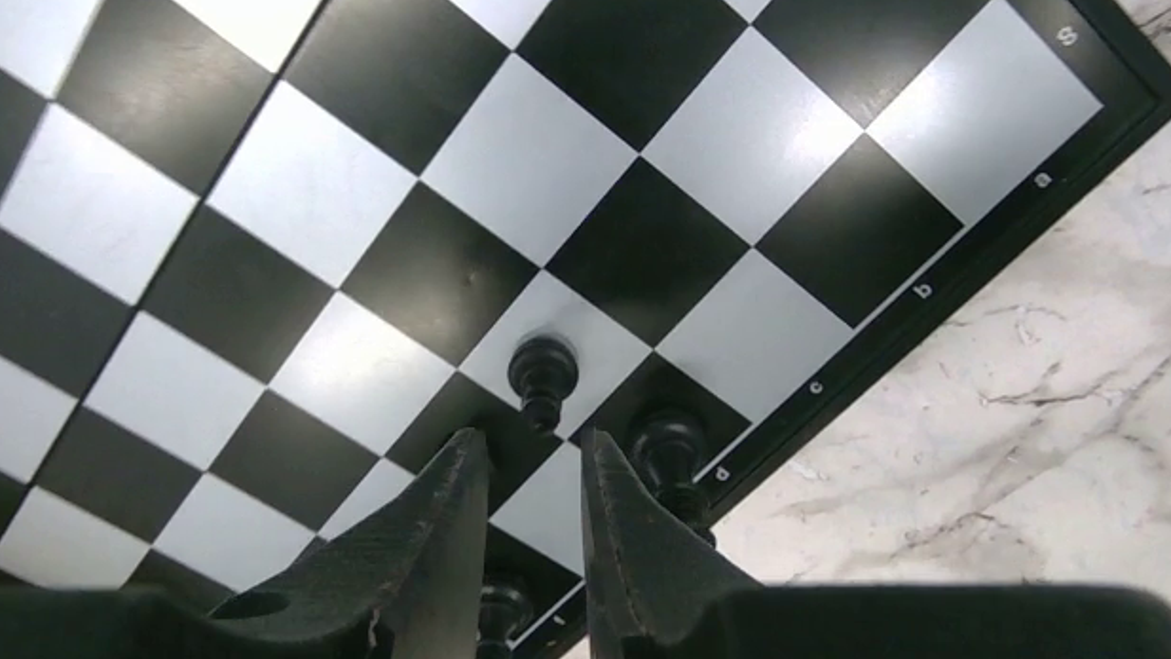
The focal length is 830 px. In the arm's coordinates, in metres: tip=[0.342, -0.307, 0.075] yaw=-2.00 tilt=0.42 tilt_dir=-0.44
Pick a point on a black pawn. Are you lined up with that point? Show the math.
Black pawn: at (545, 361)
Spot straight below the gripper: (538, 357)
Gap right in the image ≈ 0.002 m
Gap up in the image ≈ -0.001 m
Image right, in the arm's axes = (cos(yaw), sin(yaw)) = (cos(-2.00), sin(-2.00)) = (-0.416, -0.909)
Image up, in the arm's axes = (-sin(yaw), cos(yaw)) = (0.909, -0.416)
Move = gap right · image right + gap up · image up = 0.002 · (-0.416, -0.909) + (-0.001) · (0.909, -0.416) = (-0.002, -0.001) m
New position = tip + move = (0.342, -0.307) + (-0.002, -0.001) = (0.340, -0.308) m
Length of the move = √((-0.002)² + (-0.001)²) = 0.002 m
Lined up (within 0.02 m)? 0.002 < 0.02, so yes
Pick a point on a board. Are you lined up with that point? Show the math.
Board: at (243, 141)
Spot straight below the gripper: (538, 357)
Gap right in the image ≈ -0.058 m
Gap up in the image ≈ 0.047 m
Image right, in the arm's axes = (cos(yaw), sin(yaw)) = (cos(-2.00), sin(-2.00)) = (-0.416, -0.909)
Image up, in the arm's axes = (-sin(yaw), cos(yaw)) = (0.909, -0.416)
Move = gap right · image right + gap up · image up = -0.058 · (-0.416, -0.909) + 0.047 · (0.909, -0.416) = (0.067, 0.033) m
New position = tip + move = (0.342, -0.307) + (0.067, 0.033) = (0.409, -0.274) m
Length of the move = √(0.067² + 0.033²) = 0.075 m
Lined up (within 0.02 m)? 0.075 ≥ 0.02, so no
